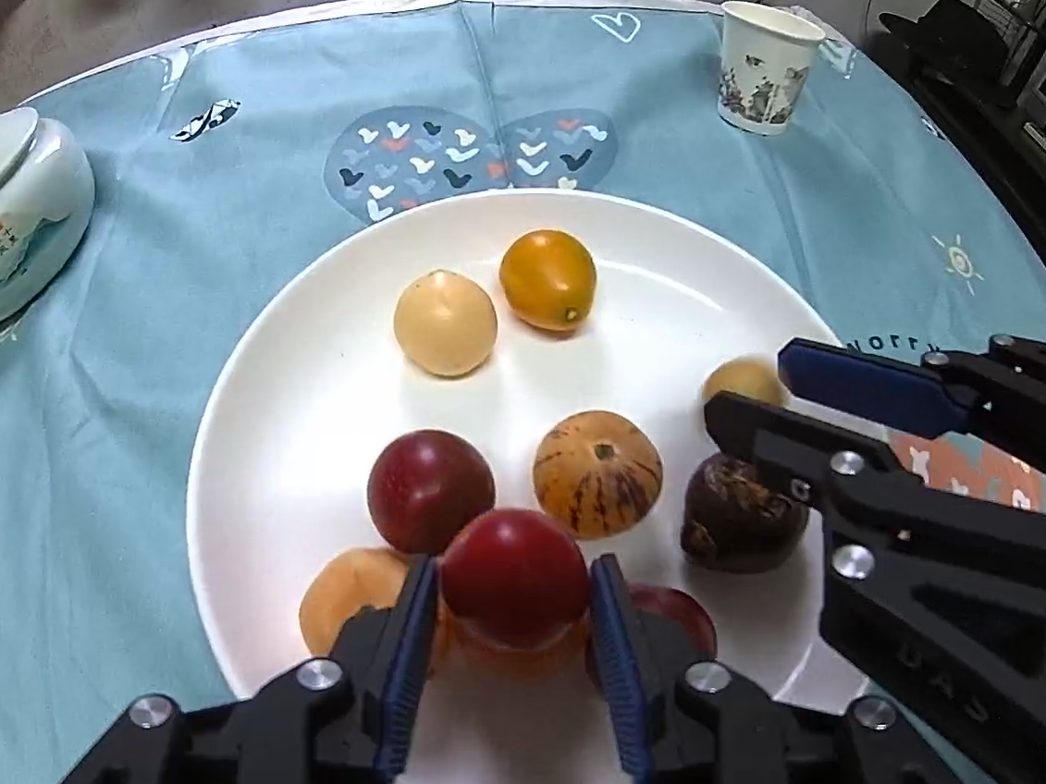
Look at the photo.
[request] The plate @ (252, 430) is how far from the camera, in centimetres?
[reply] roughly 18.5 cm
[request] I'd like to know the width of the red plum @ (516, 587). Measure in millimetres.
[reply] roughly 30 mm
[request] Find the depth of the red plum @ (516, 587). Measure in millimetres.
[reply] roughly 107 mm
